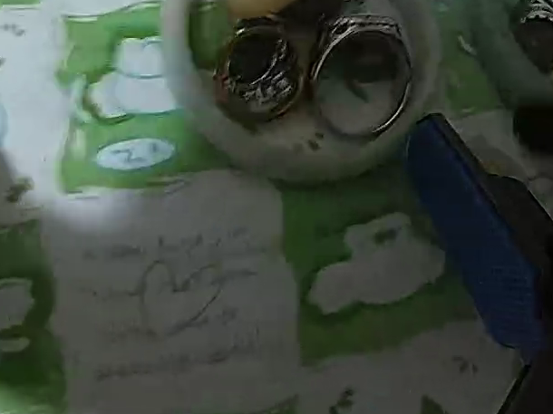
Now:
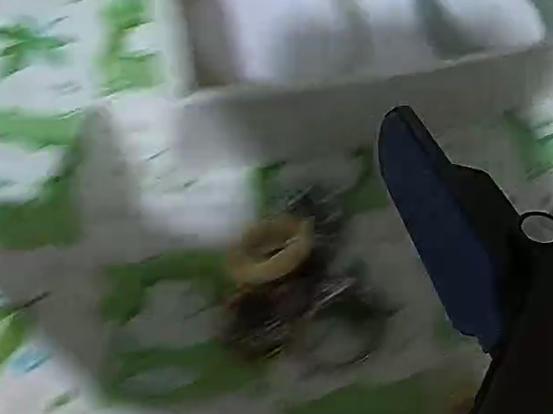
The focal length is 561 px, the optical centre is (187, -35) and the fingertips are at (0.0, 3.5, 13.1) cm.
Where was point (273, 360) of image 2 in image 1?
[270, 126]
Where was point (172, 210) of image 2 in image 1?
out of view
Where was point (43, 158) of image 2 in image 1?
out of view
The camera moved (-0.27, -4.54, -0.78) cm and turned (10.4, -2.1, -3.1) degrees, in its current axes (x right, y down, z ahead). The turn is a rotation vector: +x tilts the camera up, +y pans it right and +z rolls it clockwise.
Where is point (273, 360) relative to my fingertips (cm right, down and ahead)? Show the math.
Match in image 1: (270, 126)
Lens distortion: too large to triangulate
Depth ≈ 11.8 cm
Right of the camera ≈ 2.2 cm
Down from the camera ≈ 10.3 cm
From the fingertips = (right, down, depth) − fingertips = (2.2, 10.3, 11.8) − (0.0, 3.5, 13.1) = (2.2, 6.8, -1.3) cm
Would closing now pinch that exact spot? no
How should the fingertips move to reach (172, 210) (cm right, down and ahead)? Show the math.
Match in image 1: out of view, so can't triangulate
Depth ≈ 14.6 cm
Right of the camera ≈ -0.4 cm
Down from the camera ≈ 6.8 cm
From the fingertips = (right, down, depth) − fingertips = (-0.4, 6.8, 14.6) − (0.0, 3.5, 13.1) = (-0.4, 3.3, 1.5) cm
Would closing now pinch that exact spot? no
